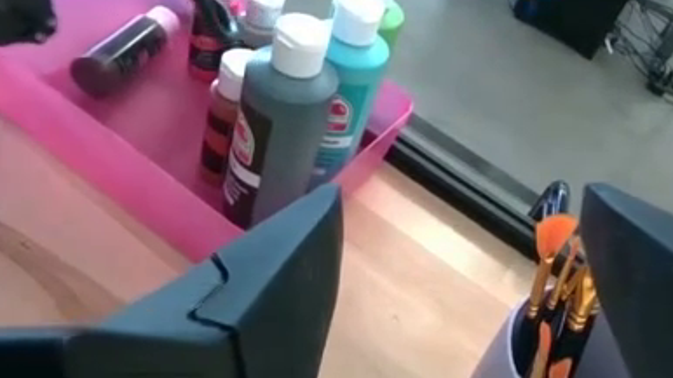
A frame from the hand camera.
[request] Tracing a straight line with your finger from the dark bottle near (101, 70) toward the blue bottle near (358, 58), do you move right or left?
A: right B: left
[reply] A
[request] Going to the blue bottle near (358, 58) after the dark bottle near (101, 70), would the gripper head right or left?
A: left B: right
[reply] B
